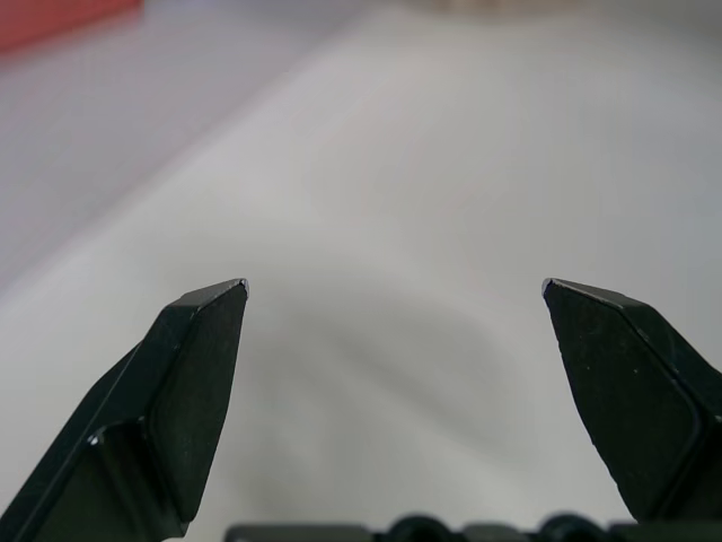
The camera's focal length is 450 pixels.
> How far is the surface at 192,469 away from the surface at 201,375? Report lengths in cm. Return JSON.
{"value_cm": 1.4}
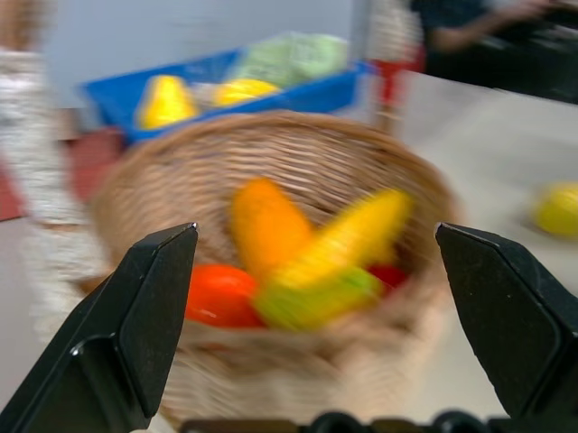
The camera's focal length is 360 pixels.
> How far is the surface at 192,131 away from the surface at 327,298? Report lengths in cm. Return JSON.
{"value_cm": 15.5}
